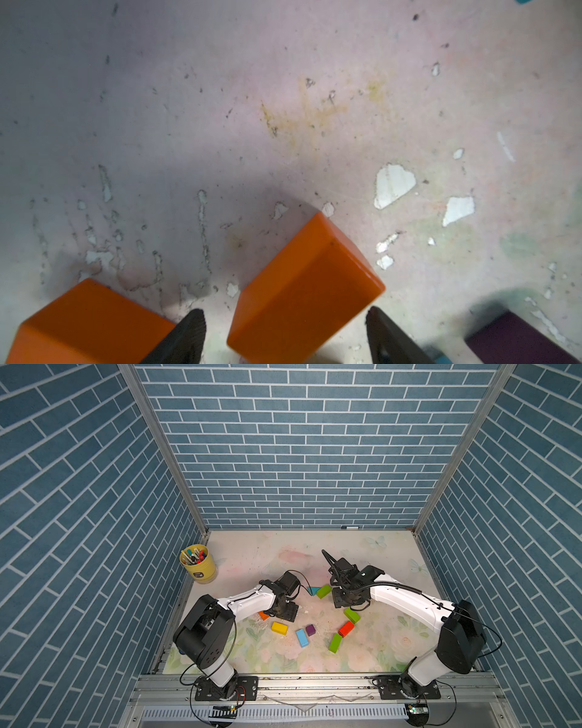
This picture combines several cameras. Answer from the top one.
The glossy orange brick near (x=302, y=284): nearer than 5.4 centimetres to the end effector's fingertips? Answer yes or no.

Yes

